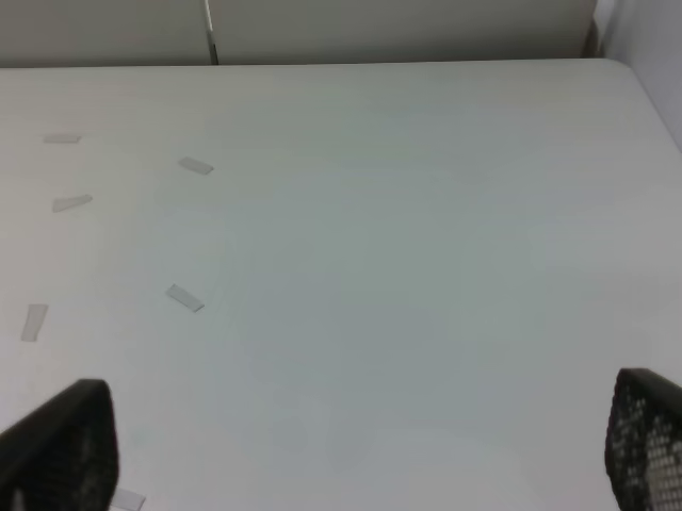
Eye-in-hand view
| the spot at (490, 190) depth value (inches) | 22 |
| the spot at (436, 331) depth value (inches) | 18 |
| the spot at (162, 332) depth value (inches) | 18 |
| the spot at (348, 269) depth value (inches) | 19 |
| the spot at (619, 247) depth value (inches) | 20 |
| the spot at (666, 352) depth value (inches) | 17 |
